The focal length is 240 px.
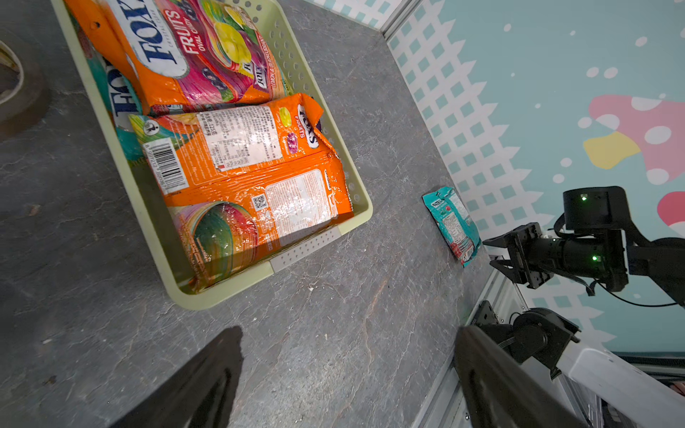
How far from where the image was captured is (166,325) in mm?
204

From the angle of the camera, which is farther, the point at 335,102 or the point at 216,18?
the point at 335,102

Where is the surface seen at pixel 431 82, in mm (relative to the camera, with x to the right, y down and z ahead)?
(260, -355, 732)

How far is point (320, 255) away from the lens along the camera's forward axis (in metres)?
0.32

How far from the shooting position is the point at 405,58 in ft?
2.53

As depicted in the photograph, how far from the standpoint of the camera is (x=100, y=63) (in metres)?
0.20

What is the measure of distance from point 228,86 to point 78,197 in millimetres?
151

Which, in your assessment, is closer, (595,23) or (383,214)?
(383,214)

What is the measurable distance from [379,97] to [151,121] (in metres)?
0.49

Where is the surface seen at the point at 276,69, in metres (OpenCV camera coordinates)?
(-0.080, -0.149, 0.277)

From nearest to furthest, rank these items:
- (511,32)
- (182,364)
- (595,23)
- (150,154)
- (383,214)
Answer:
1. (150,154)
2. (182,364)
3. (383,214)
4. (595,23)
5. (511,32)

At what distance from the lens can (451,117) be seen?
2.335 ft

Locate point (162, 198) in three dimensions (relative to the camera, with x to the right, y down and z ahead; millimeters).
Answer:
(-176, -7, 229)

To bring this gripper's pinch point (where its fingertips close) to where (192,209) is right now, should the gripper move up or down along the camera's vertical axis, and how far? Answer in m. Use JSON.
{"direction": "up", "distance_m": 0.049}

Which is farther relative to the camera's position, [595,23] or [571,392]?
[571,392]

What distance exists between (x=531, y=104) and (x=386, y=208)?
0.46 metres

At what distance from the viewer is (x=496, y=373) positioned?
7.0cm

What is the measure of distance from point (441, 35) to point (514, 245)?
0.58 m

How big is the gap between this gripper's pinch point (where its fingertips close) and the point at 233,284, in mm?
109

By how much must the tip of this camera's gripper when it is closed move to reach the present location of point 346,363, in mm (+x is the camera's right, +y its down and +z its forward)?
(1, 130, 199)

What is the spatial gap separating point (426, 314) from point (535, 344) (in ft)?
0.55

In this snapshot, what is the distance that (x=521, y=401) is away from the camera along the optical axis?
6.1 centimetres

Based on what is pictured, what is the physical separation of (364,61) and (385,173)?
0.29 metres

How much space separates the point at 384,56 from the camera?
667 millimetres

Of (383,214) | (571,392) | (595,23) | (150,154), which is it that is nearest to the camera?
(150,154)

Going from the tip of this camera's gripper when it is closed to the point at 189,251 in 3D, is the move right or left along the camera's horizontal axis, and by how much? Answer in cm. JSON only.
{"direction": "left", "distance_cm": 12.3}

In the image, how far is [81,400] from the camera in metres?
0.17
